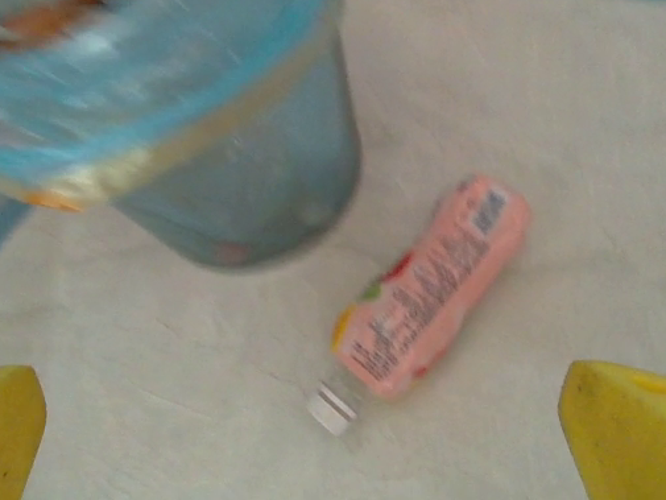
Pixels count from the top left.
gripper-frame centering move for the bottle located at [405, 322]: right 7.2 cm, down 15.2 cm
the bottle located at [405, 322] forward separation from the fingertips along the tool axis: 20.0 cm
